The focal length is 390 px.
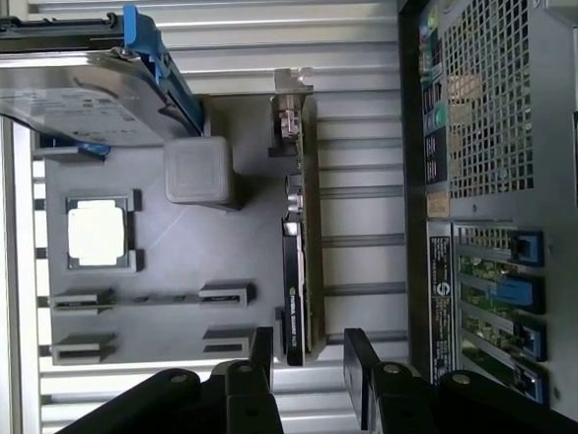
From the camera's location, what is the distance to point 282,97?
0.196m

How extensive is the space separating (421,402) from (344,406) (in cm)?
24.6

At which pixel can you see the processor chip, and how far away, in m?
(97, 234), 0.289 m

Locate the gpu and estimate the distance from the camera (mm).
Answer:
[301,246], 235 mm

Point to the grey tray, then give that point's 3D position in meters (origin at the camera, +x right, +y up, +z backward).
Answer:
(213, 275), at (-0.059, -0.046, -0.306)

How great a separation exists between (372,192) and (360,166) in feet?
0.077

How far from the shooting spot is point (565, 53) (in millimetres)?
150

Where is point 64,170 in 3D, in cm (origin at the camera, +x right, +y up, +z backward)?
(-17.7, 3.7, -30.3)

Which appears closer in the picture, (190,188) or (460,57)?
(190,188)

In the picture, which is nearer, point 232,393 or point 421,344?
point 232,393

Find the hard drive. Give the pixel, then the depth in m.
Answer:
[61,88], 0.185 m

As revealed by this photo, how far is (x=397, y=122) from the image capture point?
0.317 metres

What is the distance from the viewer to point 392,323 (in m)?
0.316

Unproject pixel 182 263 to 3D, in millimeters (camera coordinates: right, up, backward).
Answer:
(-83, -37, -305)

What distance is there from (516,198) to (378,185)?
0.448 feet

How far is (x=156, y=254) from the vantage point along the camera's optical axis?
304 millimetres

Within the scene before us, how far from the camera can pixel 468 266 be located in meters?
0.258

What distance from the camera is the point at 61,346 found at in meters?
0.280

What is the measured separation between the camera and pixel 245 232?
1.006 feet

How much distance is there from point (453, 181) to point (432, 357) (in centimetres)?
13.8

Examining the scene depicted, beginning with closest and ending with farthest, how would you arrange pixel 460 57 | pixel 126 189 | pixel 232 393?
pixel 232 393 < pixel 460 57 < pixel 126 189
